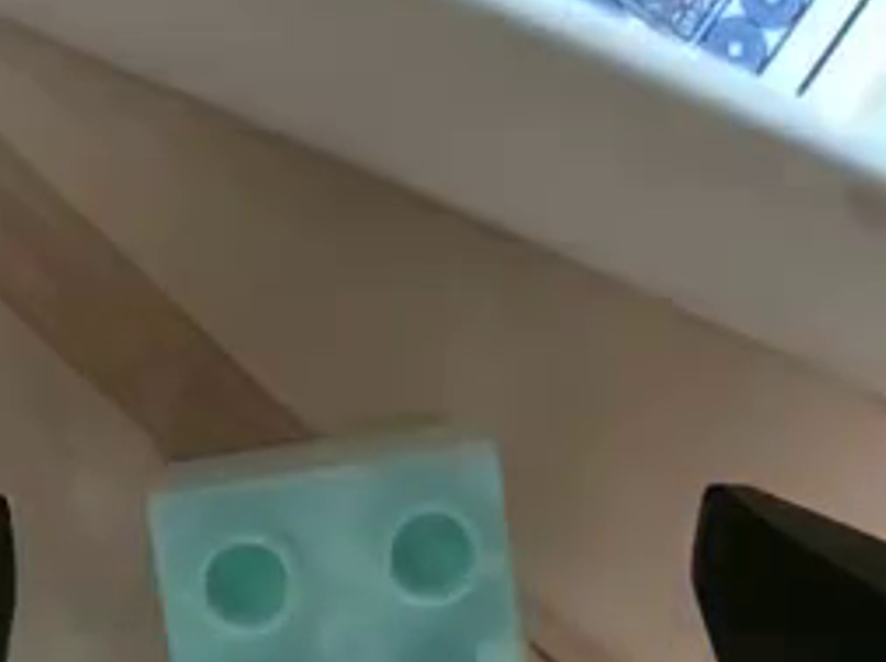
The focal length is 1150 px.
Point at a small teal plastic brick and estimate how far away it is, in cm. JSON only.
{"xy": [330, 562], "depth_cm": 10.1}
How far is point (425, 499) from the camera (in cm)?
10.1
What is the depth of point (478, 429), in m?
0.120
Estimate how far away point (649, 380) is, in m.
0.121
